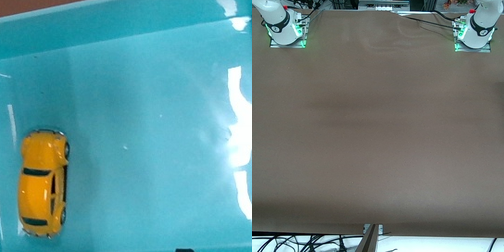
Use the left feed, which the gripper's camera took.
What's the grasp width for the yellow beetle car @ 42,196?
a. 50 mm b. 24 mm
a
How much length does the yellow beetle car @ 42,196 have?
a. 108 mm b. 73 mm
a
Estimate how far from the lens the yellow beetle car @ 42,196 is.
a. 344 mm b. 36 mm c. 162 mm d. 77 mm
a
